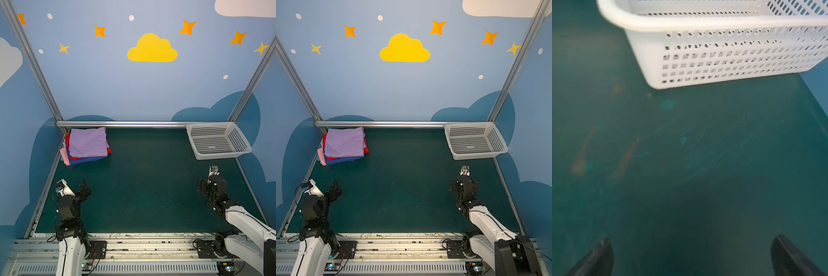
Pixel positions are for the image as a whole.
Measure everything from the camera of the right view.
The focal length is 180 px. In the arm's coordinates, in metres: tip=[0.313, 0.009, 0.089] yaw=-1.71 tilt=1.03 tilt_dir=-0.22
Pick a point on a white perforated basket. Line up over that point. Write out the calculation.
White perforated basket: pixel (736, 59)
Spot straight below the gripper: (676, 254)
Gap right in the image ≈ 0.065 m
Gap up in the image ≈ 0.193 m
Image right, in the arm's axes = (cos(yaw), sin(yaw)) = (cos(-1.71), sin(-1.71)) = (-0.139, -0.990)
Image up, in the arm's axes = (-sin(yaw), cos(yaw)) = (0.990, -0.139)
Move = gap right × image right + gap up × image up = 0.065 × (-0.139, -0.990) + 0.193 × (0.990, -0.139) = (0.182, -0.091) m
New position = tip + move = (0.313, 0.009) + (0.182, -0.091) = (0.495, -0.082) m
Distance to move = √(0.182² + (-0.091)²) = 0.203 m
Lined up before moving (within 0.02 m)? 0.203 ≥ 0.02, so no
